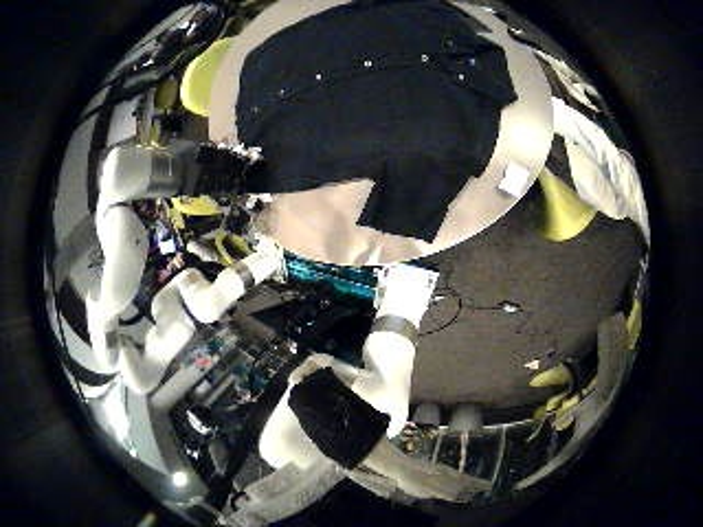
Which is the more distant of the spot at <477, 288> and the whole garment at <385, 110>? the spot at <477, 288>
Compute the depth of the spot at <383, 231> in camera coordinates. about 0.283m
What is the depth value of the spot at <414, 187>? about 0.229m
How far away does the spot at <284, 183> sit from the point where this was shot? about 0.331m
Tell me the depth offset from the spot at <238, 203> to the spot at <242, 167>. about -0.046m
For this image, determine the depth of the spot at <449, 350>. about 1.283m
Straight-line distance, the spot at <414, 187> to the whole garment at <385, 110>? about 0.129m
